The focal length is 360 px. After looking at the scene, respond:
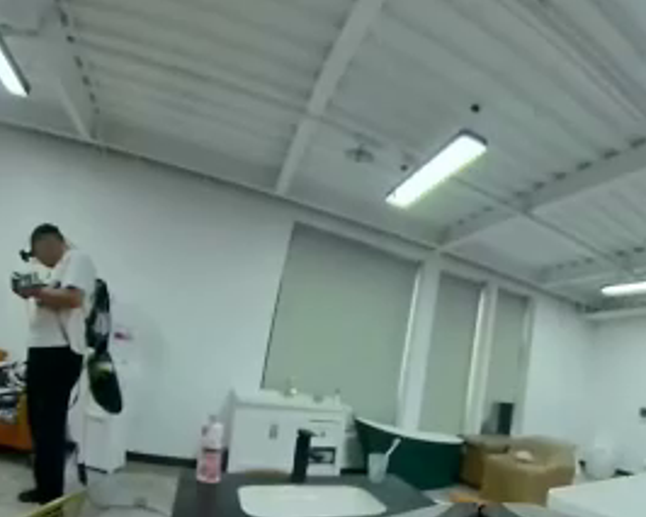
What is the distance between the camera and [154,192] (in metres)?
3.692

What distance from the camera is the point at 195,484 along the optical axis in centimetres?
100.7

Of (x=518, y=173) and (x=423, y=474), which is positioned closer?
(x=518, y=173)

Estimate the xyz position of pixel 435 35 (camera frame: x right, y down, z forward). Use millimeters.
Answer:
(496, -1176, 1750)

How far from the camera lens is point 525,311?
14.803ft

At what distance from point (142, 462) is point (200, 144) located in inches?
113.50

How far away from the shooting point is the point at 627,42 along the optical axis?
1.262 meters

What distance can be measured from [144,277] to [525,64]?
3446 mm

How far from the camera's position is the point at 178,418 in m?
3.332

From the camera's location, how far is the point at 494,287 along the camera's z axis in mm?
4415

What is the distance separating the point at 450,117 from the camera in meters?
2.309

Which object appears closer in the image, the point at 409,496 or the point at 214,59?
the point at 409,496

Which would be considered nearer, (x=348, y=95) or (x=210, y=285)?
(x=348, y=95)

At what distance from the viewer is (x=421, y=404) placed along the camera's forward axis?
3.794m

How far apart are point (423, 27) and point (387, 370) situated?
129.12 inches

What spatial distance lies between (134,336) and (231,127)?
189.4 centimetres

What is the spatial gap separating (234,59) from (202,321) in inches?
88.59

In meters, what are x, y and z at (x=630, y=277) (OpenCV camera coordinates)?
(3.590, 0.104, 3.346)

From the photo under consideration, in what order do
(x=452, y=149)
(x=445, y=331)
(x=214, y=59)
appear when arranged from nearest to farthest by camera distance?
(x=452, y=149) < (x=214, y=59) < (x=445, y=331)

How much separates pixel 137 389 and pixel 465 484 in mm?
3283

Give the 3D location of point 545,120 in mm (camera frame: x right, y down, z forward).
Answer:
(1308, -936, 1985)

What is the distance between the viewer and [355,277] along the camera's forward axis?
407.0 centimetres

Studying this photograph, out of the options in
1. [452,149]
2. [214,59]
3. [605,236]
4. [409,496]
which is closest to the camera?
[409,496]
